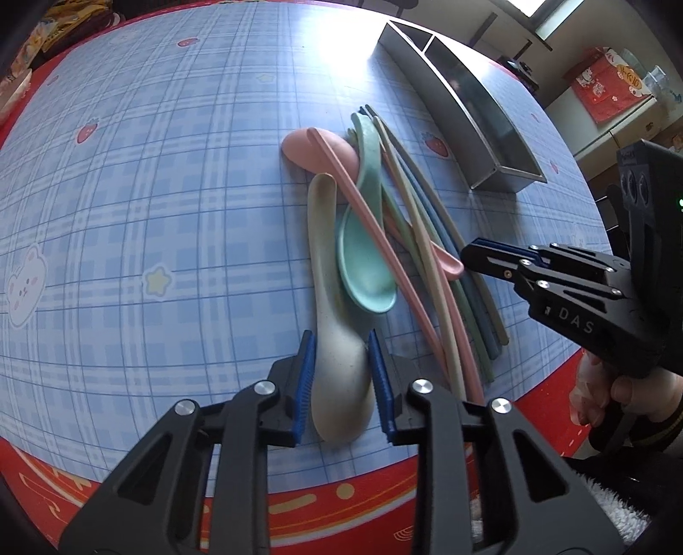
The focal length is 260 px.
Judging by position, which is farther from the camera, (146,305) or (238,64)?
(238,64)

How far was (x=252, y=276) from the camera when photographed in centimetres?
13.7

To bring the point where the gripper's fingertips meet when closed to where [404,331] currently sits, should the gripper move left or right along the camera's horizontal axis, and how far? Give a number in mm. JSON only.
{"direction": "right", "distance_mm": 39}

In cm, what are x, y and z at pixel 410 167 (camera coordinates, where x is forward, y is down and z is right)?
(18.6, -8.3, 5.4)

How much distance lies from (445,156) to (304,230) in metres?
0.15

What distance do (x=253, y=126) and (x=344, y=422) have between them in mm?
197

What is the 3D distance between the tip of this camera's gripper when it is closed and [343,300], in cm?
2.3

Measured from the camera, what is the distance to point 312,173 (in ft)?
0.54

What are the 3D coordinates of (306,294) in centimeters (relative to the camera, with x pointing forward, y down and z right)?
(14.3, 1.1, -1.9)

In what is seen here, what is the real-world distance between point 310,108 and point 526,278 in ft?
0.65

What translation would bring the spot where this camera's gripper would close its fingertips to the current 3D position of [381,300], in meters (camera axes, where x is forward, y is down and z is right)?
(0.009, -0.021, 0.022)

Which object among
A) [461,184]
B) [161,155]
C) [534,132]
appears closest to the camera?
[161,155]

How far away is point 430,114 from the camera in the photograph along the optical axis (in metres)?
0.23

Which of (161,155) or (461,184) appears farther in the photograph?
(461,184)

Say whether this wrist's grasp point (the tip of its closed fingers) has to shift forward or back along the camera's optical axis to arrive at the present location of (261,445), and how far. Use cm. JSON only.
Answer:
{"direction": "back", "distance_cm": 7.3}

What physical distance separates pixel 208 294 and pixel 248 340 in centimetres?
3.3

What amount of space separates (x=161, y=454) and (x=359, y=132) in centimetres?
19.0

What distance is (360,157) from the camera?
0.493 feet

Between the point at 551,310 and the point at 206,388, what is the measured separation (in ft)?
0.59

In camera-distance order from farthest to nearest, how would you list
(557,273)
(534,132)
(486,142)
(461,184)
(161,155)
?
(534,132)
(461,184)
(486,142)
(161,155)
(557,273)

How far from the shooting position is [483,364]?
162 millimetres

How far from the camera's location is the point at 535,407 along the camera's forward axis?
0.17 metres

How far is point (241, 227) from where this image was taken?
143mm

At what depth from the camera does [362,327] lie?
14.2 cm

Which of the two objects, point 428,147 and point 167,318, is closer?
point 167,318

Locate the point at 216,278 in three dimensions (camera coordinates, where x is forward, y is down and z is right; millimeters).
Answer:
(131, 2, -67)

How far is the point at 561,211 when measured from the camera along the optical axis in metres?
0.27
